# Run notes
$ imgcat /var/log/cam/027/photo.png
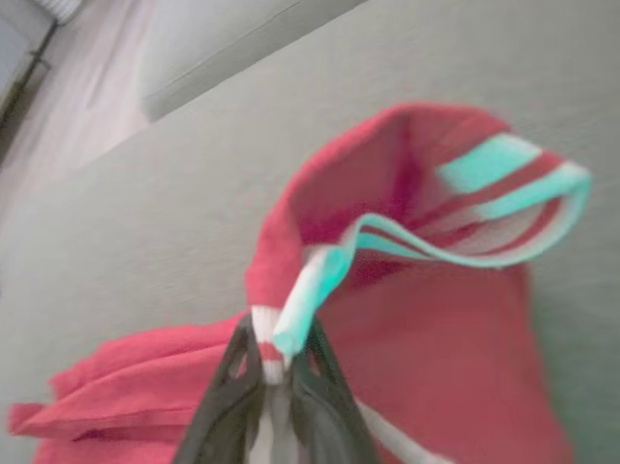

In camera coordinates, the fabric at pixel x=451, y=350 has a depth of 14.7 cm.
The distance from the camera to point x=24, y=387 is 33.1 cm.
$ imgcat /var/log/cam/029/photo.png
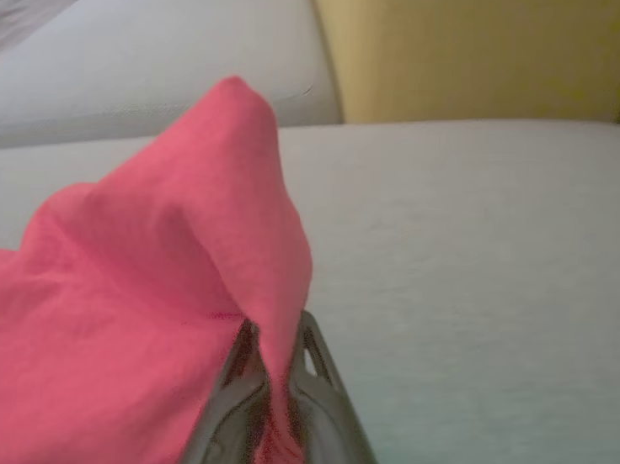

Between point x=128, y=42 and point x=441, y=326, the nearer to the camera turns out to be point x=441, y=326.
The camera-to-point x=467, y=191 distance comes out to 28.5 cm.
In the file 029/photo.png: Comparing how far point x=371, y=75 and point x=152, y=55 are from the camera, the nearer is point x=371, y=75.
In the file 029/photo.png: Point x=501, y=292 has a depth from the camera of 21.3 cm.
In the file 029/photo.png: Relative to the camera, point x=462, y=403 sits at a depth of 16.6 cm.
